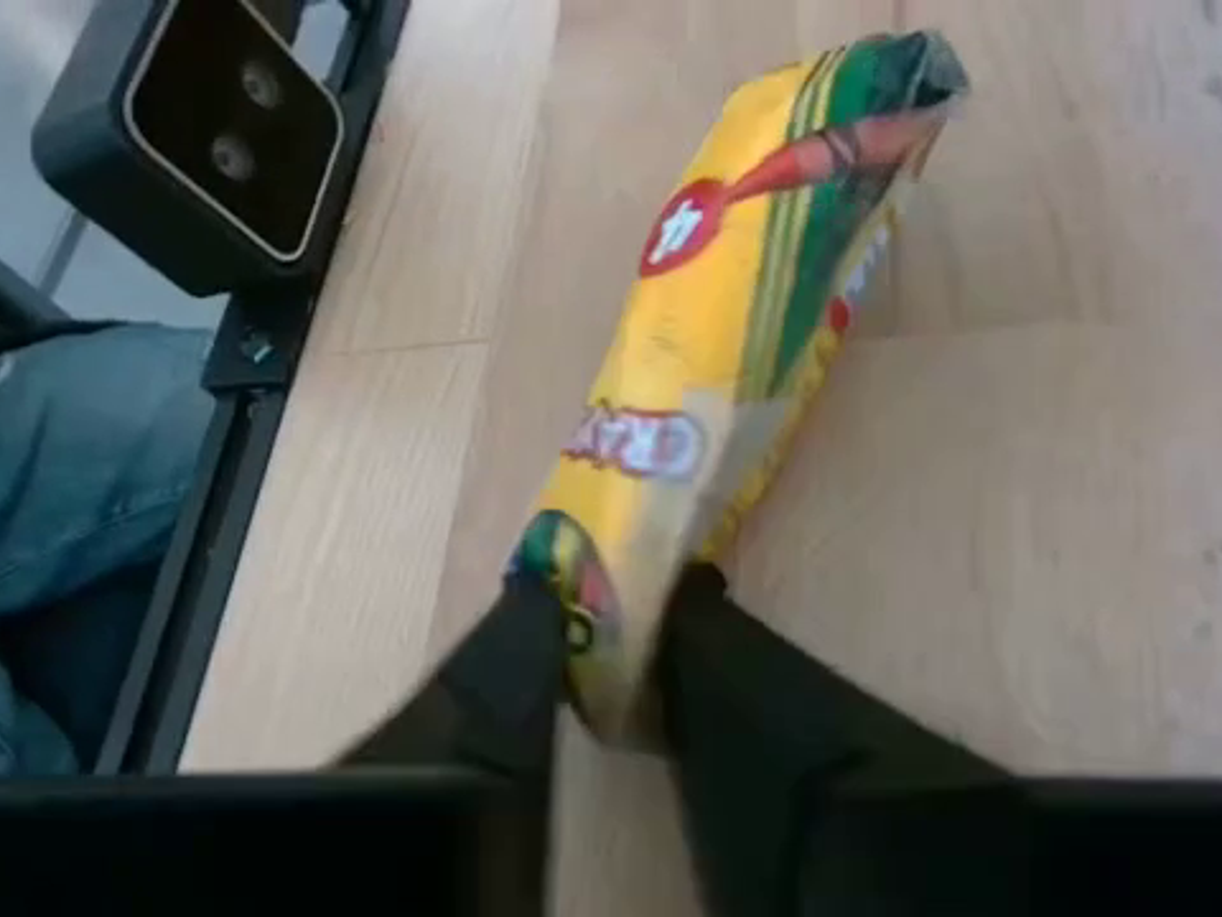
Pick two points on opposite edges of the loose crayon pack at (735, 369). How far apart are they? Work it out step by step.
Real size: about 2.4 cm
Endpoints: (621, 314), (806, 404)
Size in pixels = sqrt((806 - 621)^2 + (404 - 314)^2) = 206 px
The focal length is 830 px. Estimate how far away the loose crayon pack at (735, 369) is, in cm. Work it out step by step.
Distance from the camera = focal length * real size / size in pixels = 830 * 2.4 / 206 = 9.7 cm
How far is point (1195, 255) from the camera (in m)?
0.094
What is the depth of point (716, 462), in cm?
9.0
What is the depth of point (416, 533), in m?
0.120
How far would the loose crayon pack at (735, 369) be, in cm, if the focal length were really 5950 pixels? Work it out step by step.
Distance from the camera = focal length * real size / size in pixels = 5950 * 2.4 / 206 = 69.3 cm
